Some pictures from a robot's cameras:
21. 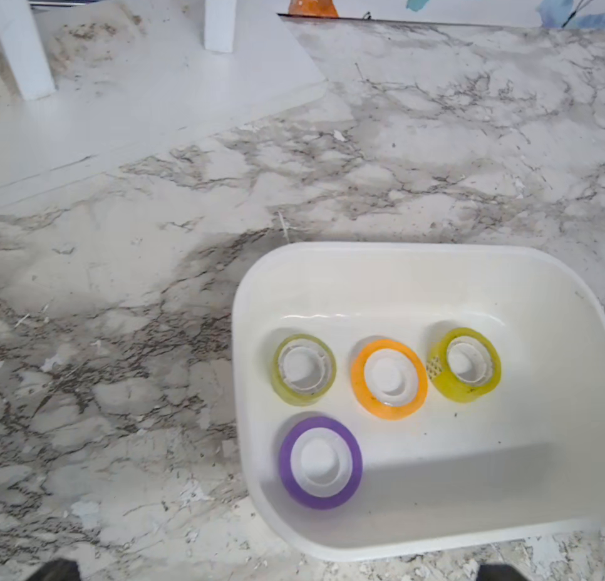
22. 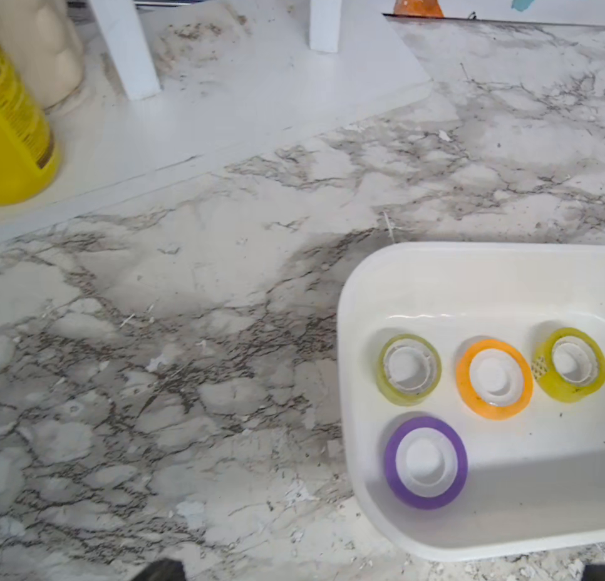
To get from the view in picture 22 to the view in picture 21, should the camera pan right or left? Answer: right
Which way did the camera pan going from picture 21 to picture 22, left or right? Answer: left
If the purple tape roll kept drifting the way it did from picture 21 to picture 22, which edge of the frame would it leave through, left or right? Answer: right
